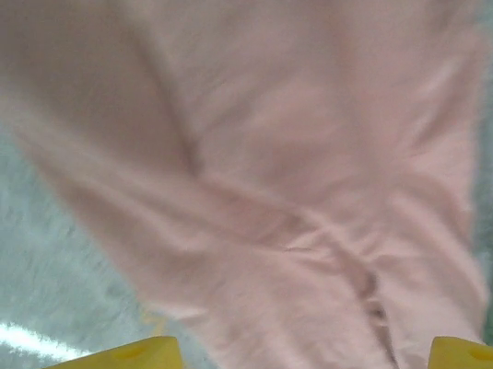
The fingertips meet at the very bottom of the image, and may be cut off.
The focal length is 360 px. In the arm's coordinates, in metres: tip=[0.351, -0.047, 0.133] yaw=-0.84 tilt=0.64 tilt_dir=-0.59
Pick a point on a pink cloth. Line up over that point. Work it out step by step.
Pink cloth: at (338, 154)
Going straight down, the gripper lands at: (174, 238)
Offset right in the image ≈ 0.092 m
Offset up in the image ≈ 0.037 m
Image right, in the arm's axes = (cos(yaw), sin(yaw)) = (cos(-0.84), sin(-0.84)) = (0.667, -0.745)
Image up, in the arm's axes = (-sin(yaw), cos(yaw)) = (0.745, 0.667)
Move = offset right × image right + offset up × image up = 0.092 × (0.667, -0.745) + 0.037 × (0.745, 0.667) = (0.089, -0.044) m
New position = tip + move = (0.351, -0.047) + (0.089, -0.044) = (0.440, -0.091) m
Length of the move = √(0.089² + (-0.044)²) = 0.099 m
Lined up already (within 0.02 m)? 0.099 ≥ 0.02, so no
